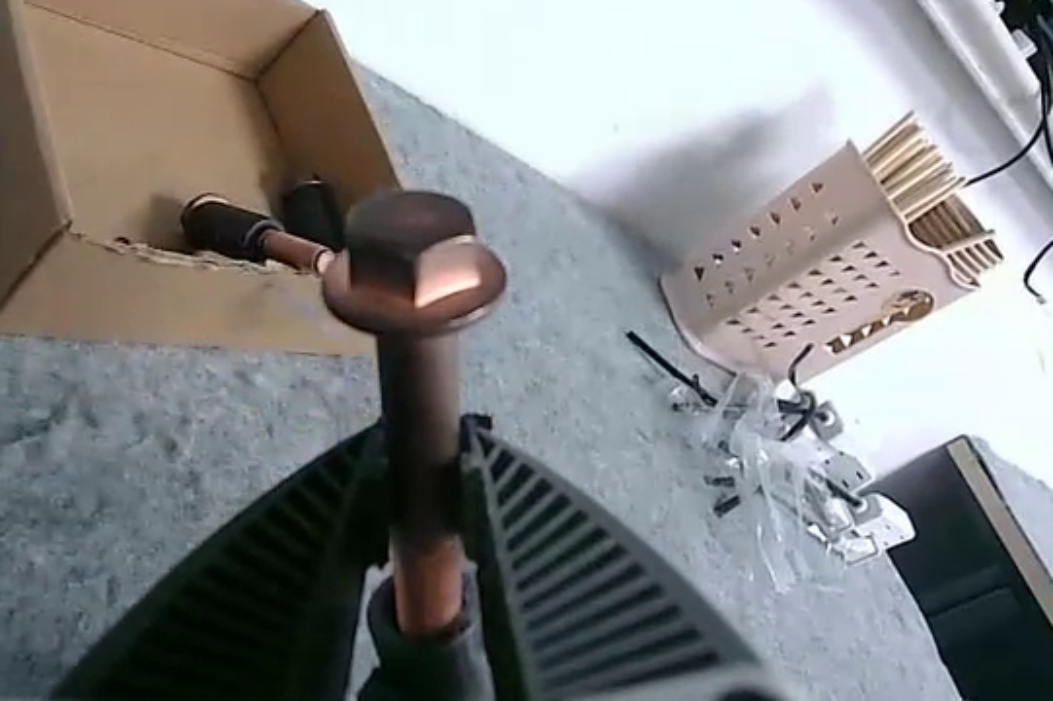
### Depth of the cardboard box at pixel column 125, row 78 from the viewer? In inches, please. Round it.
I'd estimate 14 in.

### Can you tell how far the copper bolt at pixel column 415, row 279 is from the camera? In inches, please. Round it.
It's about 4 in away.

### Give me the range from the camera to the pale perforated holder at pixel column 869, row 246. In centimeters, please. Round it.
Somewhere near 54 cm.

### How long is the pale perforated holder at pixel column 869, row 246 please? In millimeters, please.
It's 198 mm long.

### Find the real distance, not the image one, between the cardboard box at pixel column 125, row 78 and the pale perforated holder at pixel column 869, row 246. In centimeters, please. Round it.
Around 43 cm, point to point.

